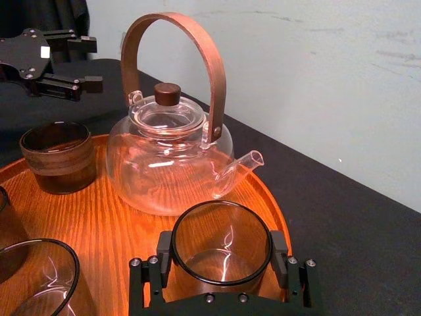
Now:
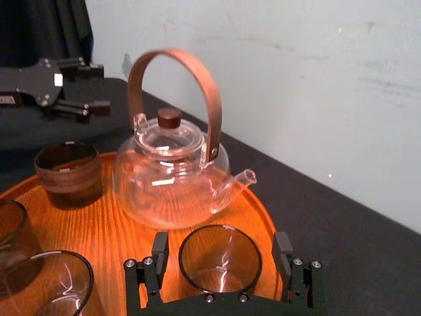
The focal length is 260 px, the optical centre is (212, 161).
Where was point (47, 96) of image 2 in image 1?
[31, 69]
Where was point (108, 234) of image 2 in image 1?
[101, 221]
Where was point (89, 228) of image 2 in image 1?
[81, 214]
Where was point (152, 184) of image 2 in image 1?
[150, 166]
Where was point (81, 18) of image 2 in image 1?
out of view
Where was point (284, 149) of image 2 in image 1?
[291, 132]
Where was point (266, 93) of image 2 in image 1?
[273, 71]
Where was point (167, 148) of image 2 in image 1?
[165, 127]
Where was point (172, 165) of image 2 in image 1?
[170, 145]
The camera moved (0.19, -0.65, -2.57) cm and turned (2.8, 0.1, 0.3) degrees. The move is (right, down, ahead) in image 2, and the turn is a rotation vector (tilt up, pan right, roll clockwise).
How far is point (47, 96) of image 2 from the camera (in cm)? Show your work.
Same point in image 1: (31, 69)
Lens distortion: small
Without the rotation = (31, 69) rotated by (-2.8, -0.1, -0.3) degrees = (33, 84)
Disparity in x = 33 - 47 = -14 px
Pixels from centre = 33 - 212 = -179 px
Depth = (focal length * move right - pixels from centre * move ahead) / disparity = (260 * 0.19 - (-179) * (-2.57)) / (-14) = (49.4 - 460.03) / (-14) = -410.63 / (-14) = 29.3 cm
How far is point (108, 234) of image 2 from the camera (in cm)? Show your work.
Same point in image 1: (101, 221)
Lens distortion: small
Without the rotation = (101, 221) rotated by (-2.8, -0.1, -0.3) degrees = (99, 235)
Disparity in x = 99 - 108 = -9 px, too small to triangulate
Depth by eye ~ 28.8 cm
